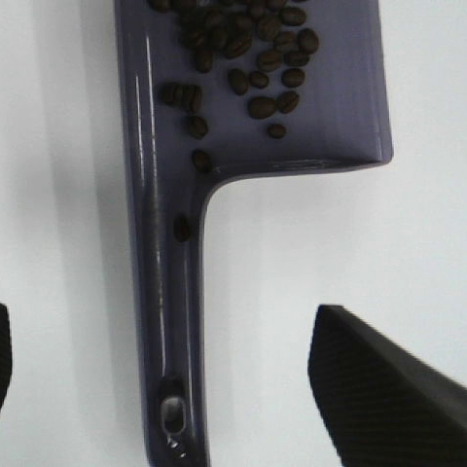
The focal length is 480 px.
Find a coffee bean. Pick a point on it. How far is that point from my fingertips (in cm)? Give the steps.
Where the fingertips would meet: pixel (163, 338), depth: about 12.1 cm
Coffee bean: pixel (261, 107), depth: about 22.1 cm
Ahead = object depth - fingertip depth = 22.1 - 12.1 = 10.0 cm
Right of the fingertips: about 4.5 cm
Down from the fingertips: about -8.0 cm
Distance = sqrt(ahead^2 + right^2 + down^2) = sqrt(10.0^2 + 4.5^2 + (-8.0)^2) = 13.6 cm
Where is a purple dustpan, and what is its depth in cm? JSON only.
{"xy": [339, 125], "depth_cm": 22.8}
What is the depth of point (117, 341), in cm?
24.5
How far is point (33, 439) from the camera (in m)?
0.26
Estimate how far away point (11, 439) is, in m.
0.25
